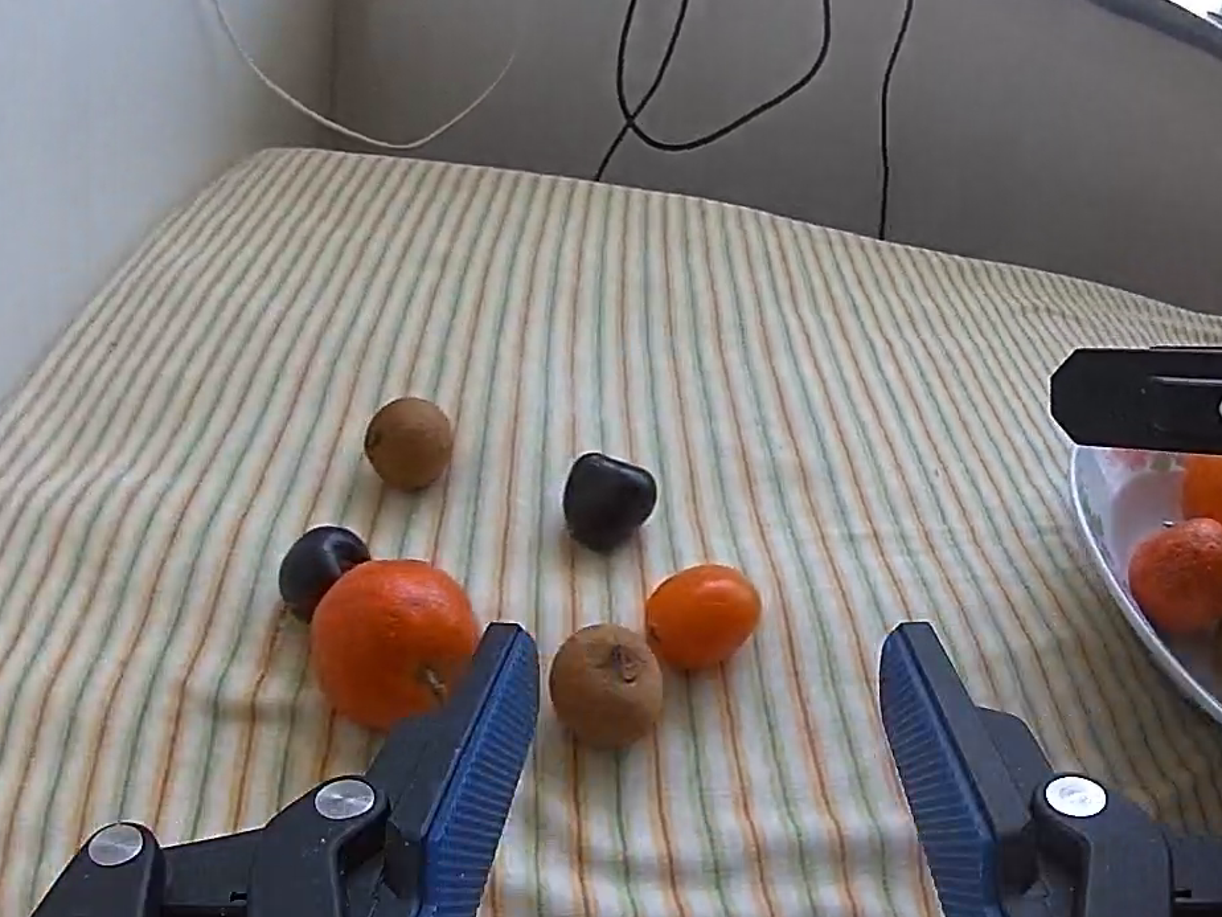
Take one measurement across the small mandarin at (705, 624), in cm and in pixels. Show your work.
Real size ≈ 2.5 cm
Opposite edges: (687, 568), (719, 666)
Size in the image = √((719 - 687)² + (666 - 568)²) = 103 px
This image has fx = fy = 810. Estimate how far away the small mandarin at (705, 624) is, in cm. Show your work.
Depth = focal length · real size / size in the image = 810 · 2.5 / 103 = 19.7 cm
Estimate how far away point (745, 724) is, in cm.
18.4
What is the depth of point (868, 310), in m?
0.355
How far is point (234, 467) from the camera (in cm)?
20.6
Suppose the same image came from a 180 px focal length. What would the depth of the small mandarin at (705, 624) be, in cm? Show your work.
Depth = focal length · real size / size in the image = 180 · 2.5 / 103 = 4.4 cm
